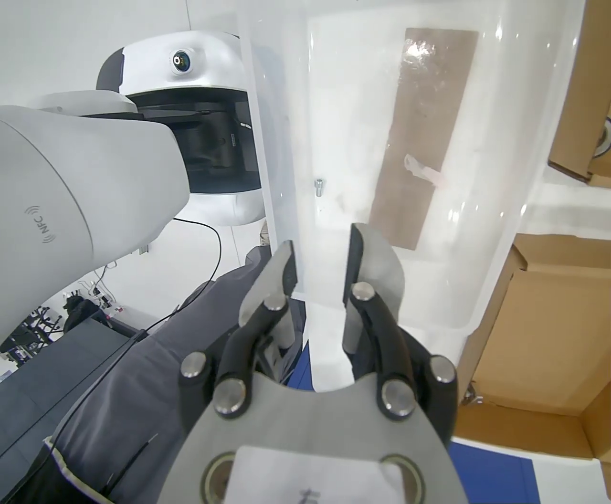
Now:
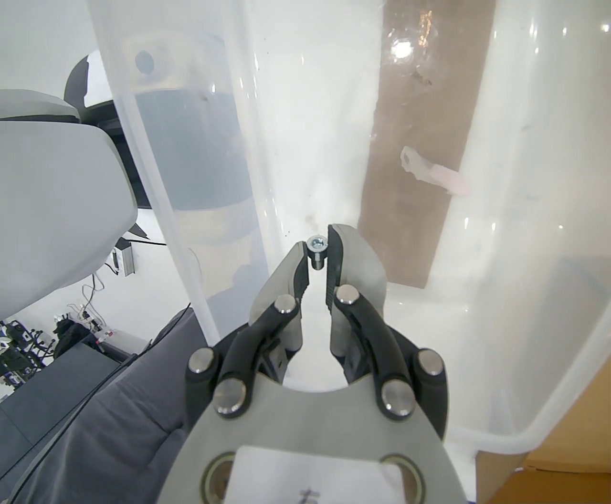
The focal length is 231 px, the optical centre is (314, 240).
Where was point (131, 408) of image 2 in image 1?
[167, 358]
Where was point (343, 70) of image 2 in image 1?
[370, 102]
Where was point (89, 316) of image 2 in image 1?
[100, 292]
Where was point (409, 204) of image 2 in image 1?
[407, 191]
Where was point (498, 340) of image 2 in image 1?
[465, 291]
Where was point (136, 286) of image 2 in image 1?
[149, 264]
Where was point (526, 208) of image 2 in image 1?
[483, 197]
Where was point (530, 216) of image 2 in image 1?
[485, 202]
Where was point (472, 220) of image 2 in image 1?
[448, 205]
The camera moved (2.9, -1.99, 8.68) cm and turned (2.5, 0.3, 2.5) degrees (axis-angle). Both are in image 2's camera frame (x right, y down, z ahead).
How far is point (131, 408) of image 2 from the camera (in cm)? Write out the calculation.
In image 1: (167, 358)
Lens distortion: too large to triangulate
Estimated depth ~ 41.6 cm
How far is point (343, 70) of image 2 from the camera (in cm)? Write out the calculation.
In image 1: (370, 102)
Lens distortion: small
With the camera's turn undone = (370, 102) rotated by (-2.5, -0.3, -2.5) degrees = (362, 113)
Parallax in y = 113 - 70 = 43 px
Pixels from centre = 113 - 240 = -127 px
Depth = (focal length * move down - pixels from centre * move ahead) / parallax = (231 * (-1.99) - (-127) * 8.68) / 43 = (-459.69 - (-1102.36)) / 43 = 642.67 / 43 = 14.9 cm
